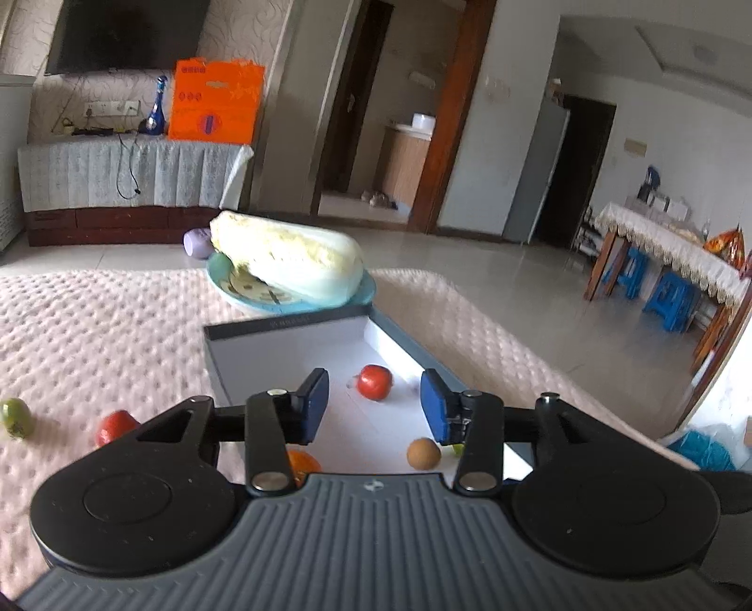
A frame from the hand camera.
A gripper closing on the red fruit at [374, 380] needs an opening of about 29 millimetres.
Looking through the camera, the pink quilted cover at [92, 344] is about 251 millimetres away.
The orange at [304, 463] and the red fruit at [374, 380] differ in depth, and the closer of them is the orange.
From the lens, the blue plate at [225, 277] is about 399 millimetres away.
